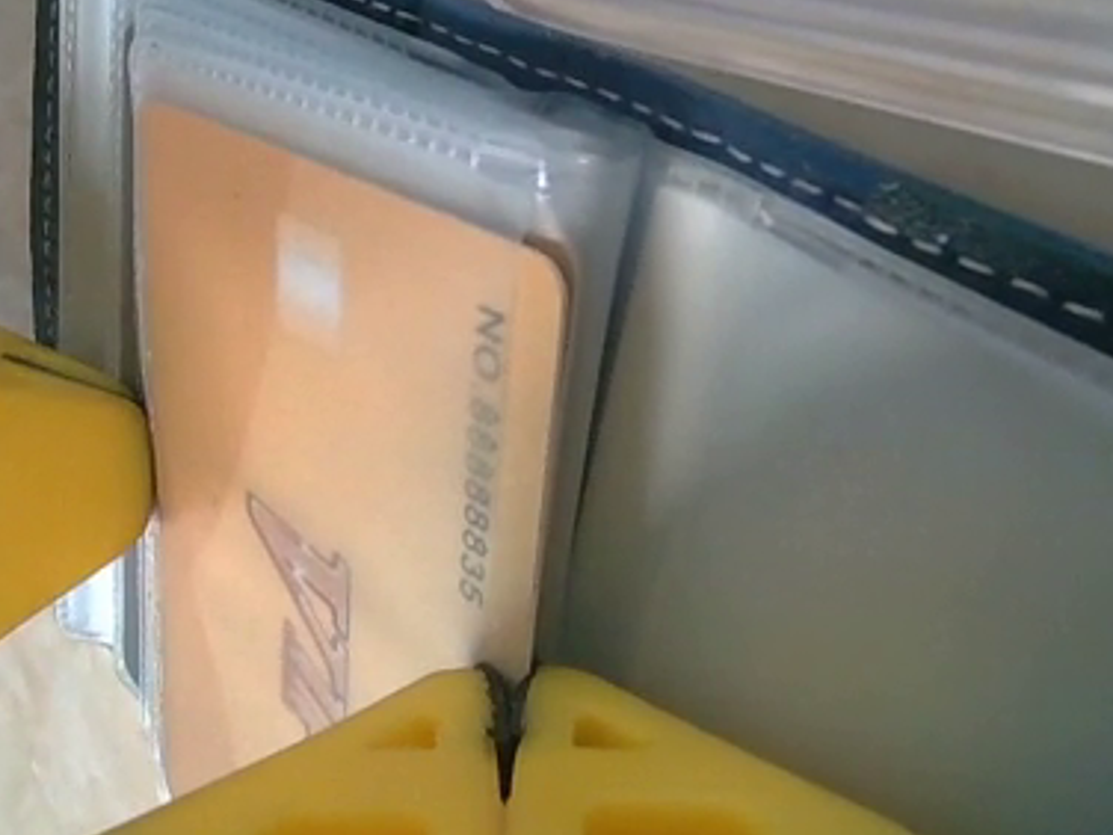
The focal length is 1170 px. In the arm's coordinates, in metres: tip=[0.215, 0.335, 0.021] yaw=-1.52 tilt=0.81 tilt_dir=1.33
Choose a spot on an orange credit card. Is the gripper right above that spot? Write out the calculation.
Orange credit card: pixel (356, 433)
Spot straight below the gripper: (604, 680)
Error right in the picture ≈ -0.017 m
Error up in the picture ≈ 0.022 m
Picture right, in the arm's axes = (cos(yaw), sin(yaw)) = (cos(-1.52), sin(-1.52)) = (0.051, -0.999)
Picture up, in the arm's axes = (-sin(yaw), cos(yaw)) = (0.999, 0.051)
Move = error right × picture right + error up × picture up = -0.017 × (0.051, -0.999) + 0.022 × (0.999, 0.051) = (0.021, 0.018) m
Goal = tip + move = (0.215, 0.335) + (0.021, 0.018) = (0.236, 0.353) m
Distance to move = √(0.021² + 0.018²) = 0.028 m
Lined up (within 0.02 m)? 0.028 ≥ 0.02, so no
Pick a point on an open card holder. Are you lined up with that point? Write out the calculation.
Open card holder: pixel (981, 270)
Spot straight below the gripper: (604, 680)
Error right in the picture ≈ 0.030 m
Error up in the picture ≈ 0.042 m
Picture right, in the arm's axes = (cos(yaw), sin(yaw)) = (cos(-1.52), sin(-1.52)) = (0.051, -0.999)
Picture up, in the arm's axes = (-sin(yaw), cos(yaw)) = (0.999, 0.051)
Move = error right × picture right + error up × picture up = 0.030 × (0.051, -0.999) + 0.042 × (0.999, 0.051) = (0.043, -0.028) m
Goal = tip + move = (0.215, 0.335) + (0.043, -0.028) = (0.258, 0.307) m
Distance to move = √(0.043² + (-0.028)²) = 0.051 m
Lined up (within 0.02 m)? 0.051 ≥ 0.02, so no
